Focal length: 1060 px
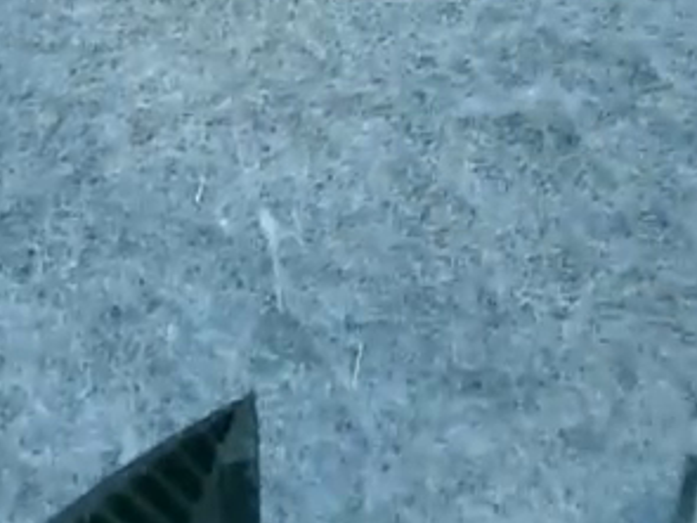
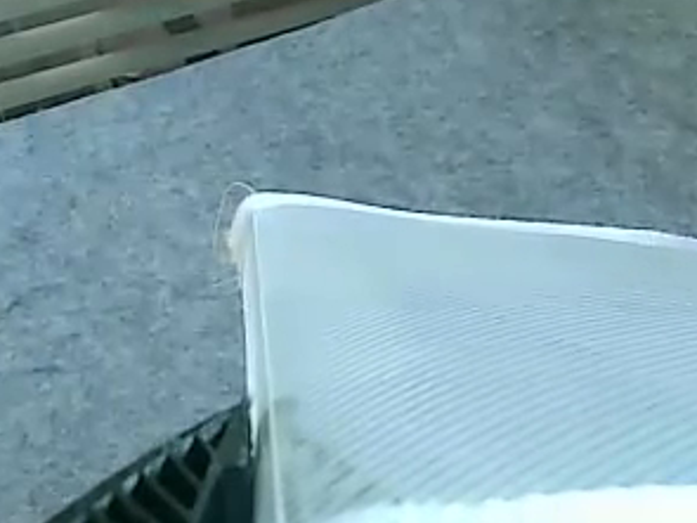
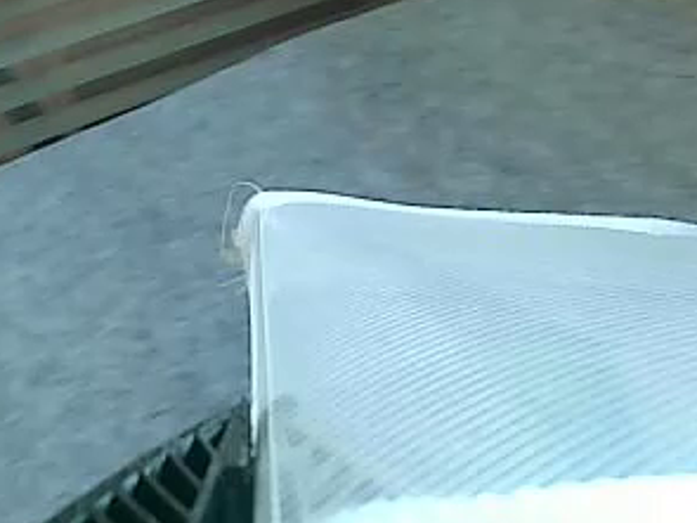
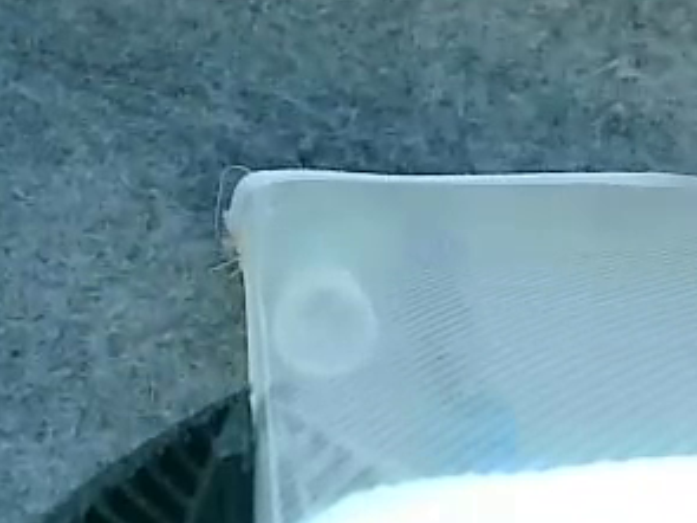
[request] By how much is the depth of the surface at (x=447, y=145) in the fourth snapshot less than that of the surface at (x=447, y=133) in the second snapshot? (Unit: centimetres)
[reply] 19.6 centimetres
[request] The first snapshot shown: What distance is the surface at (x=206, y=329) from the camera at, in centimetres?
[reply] about 17.0 centimetres
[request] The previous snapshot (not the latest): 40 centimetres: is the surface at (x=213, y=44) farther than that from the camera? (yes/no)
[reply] yes
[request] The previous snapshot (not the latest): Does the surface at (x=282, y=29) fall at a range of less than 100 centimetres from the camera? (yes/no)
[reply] yes
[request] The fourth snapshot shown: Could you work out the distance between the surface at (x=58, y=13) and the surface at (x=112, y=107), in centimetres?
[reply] about 3.4 centimetres
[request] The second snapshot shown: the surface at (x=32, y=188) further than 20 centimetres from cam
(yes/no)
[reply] yes
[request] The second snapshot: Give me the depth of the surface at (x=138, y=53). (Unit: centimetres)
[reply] about 64.4 centimetres
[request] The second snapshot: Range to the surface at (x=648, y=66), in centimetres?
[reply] about 52.6 centimetres
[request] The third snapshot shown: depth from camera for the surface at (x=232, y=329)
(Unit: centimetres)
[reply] about 43.2 centimetres
